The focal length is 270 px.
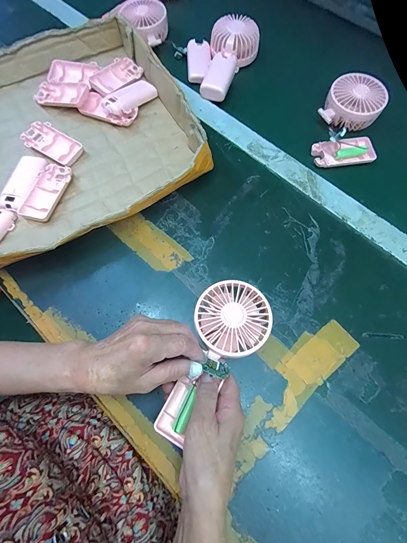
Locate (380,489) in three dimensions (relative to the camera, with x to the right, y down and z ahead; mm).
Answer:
(187, 231, 289)

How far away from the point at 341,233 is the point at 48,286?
41.5 centimetres

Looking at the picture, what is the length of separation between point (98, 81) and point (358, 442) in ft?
2.109

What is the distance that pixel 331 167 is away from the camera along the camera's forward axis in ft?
1.403

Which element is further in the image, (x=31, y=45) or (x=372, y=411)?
(x=31, y=45)

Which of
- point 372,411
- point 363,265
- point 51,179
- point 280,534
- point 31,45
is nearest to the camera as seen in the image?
point 280,534

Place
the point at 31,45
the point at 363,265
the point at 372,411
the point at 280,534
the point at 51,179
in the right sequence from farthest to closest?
the point at 31,45 > the point at 51,179 > the point at 363,265 > the point at 372,411 > the point at 280,534

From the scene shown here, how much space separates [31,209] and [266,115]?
50.7 centimetres

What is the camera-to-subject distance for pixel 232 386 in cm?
29.4

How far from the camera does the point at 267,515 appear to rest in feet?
0.920

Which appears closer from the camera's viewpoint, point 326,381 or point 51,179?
point 326,381

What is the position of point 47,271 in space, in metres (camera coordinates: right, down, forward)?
(-0.216, 0.000, 0.378)

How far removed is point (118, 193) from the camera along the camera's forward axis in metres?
0.406

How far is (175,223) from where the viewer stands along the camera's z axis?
0.398 metres

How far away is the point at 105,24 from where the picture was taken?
48.3 centimetres

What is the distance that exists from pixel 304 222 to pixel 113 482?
394 millimetres

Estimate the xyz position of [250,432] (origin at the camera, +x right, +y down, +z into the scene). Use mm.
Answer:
(52, 181, 307)

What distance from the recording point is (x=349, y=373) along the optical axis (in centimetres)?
33.0

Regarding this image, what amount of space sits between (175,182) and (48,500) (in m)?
0.337

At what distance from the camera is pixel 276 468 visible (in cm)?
29.6

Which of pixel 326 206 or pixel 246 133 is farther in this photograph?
pixel 246 133

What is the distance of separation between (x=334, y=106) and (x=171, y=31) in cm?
36.5

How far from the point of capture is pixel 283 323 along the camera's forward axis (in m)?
0.349
